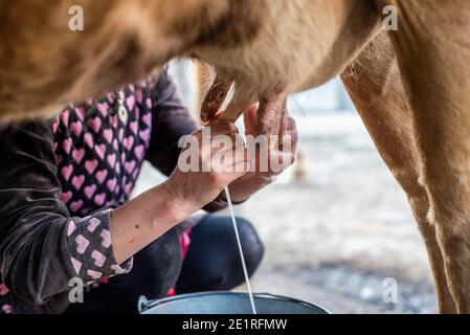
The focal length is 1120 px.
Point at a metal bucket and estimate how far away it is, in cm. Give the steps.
Location: (227, 305)
Endpoints: (139, 305), (328, 313)
Span in the image = sqrt((328 - 139)**2 + (313 - 305)**2) = 189 px
Real span ~ 29.0 cm
Distance = focal length * real span / span in the image = 1120 * 29.0 / 189 = 171.9 cm
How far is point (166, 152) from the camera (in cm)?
184.9
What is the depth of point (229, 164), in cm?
142.7
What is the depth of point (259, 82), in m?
1.275
